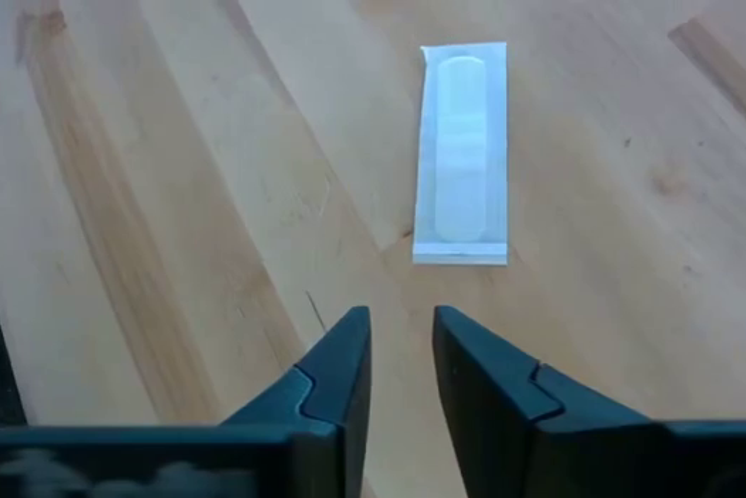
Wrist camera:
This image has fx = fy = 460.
From the look of it, the strip located at <463, 153> is 17.8 centimetres from the camera.
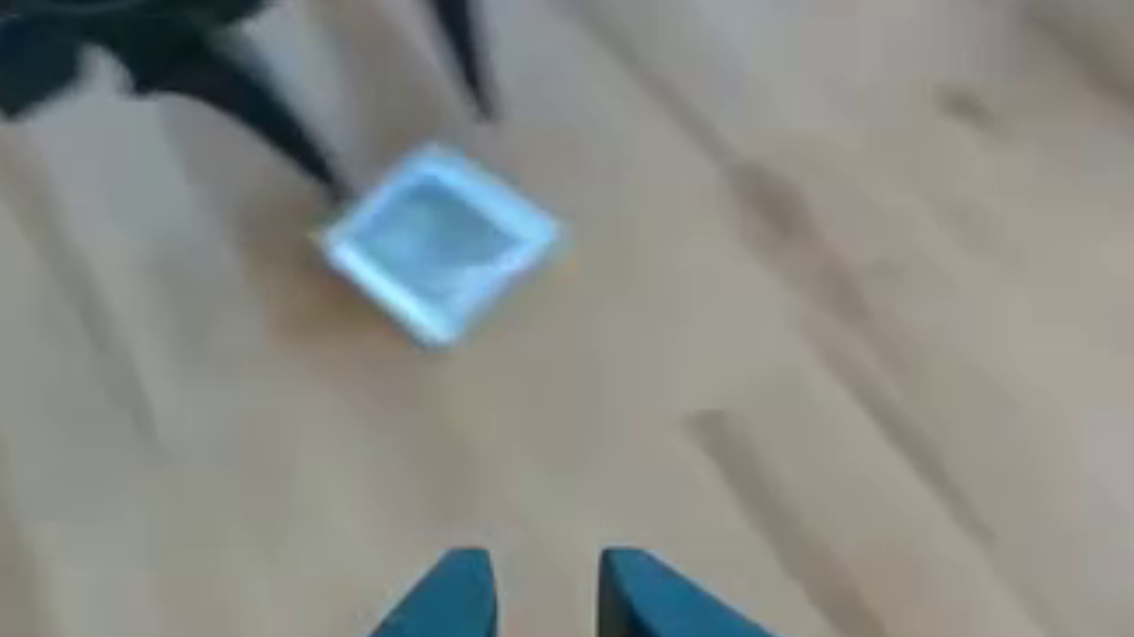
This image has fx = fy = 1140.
From the look of it, the packet located at <439, 239> is 34.8 centimetres from the camera.
